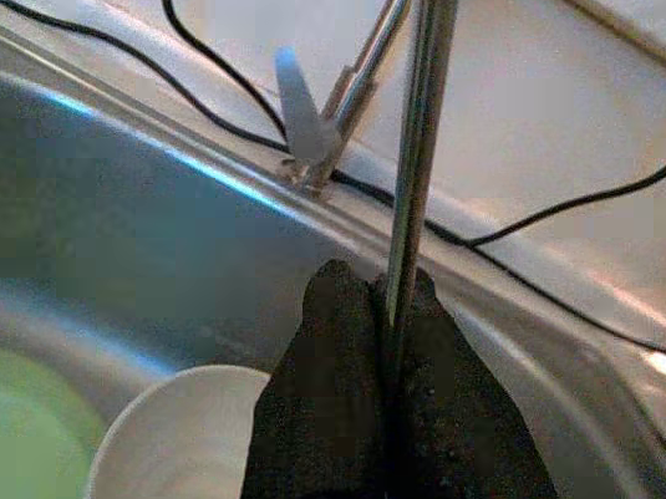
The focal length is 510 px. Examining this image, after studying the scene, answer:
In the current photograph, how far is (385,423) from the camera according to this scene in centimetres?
6.8

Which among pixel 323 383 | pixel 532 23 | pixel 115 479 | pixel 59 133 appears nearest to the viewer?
pixel 323 383

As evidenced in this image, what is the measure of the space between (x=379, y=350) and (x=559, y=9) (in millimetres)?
360

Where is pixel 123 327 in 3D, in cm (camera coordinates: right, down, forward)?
(-14.9, 5.6, 35.6)

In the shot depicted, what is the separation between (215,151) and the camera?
32.7cm

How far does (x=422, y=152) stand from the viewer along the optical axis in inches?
2.37

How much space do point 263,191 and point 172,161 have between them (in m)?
0.058

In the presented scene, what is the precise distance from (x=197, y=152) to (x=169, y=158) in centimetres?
1.7

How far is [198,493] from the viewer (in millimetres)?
279

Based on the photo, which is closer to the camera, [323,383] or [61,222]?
[323,383]

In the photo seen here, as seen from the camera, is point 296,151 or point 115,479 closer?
point 115,479

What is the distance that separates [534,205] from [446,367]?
373 mm

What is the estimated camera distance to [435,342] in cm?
7.0

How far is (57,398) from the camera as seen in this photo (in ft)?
1.037

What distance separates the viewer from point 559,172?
0.391 meters

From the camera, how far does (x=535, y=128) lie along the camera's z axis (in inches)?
14.92

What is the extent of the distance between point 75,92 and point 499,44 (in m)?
0.287

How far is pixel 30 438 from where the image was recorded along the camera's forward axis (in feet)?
0.932

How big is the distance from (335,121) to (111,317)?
0.685ft

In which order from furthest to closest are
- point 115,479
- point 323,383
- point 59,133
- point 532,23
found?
point 532,23 → point 59,133 → point 115,479 → point 323,383

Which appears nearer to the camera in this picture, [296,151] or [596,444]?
[596,444]

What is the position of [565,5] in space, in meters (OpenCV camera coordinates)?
(0.161, -0.169, 0.344)

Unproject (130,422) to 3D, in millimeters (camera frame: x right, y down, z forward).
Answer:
(-109, 93, 267)
